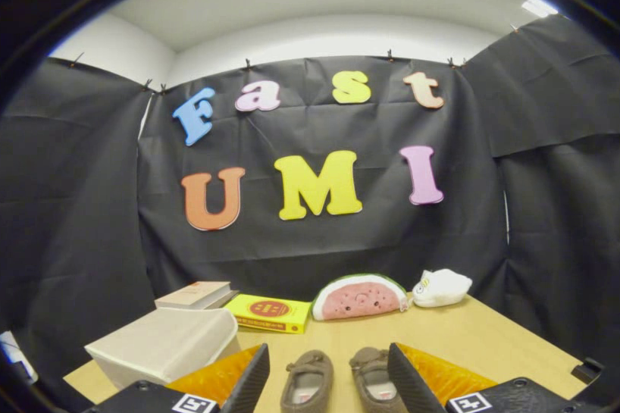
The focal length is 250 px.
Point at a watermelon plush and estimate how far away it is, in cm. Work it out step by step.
Location: (367, 295)
Edge pixels: (314, 300), (404, 291)
Apparent size = sqrt((404 - 314)**2 + (300 - 291)**2) = 90 px
Physical size ~ 28.4 cm
Distance = focal length * physical size / apparent size = 250 * 28.4 / 90 = 78.9 cm
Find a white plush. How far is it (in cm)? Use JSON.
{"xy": [440, 289], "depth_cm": 70.2}
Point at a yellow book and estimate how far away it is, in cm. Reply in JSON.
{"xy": [272, 314], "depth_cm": 68.7}
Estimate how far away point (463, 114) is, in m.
1.05
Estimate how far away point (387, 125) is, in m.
1.06
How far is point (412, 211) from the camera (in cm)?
104.3
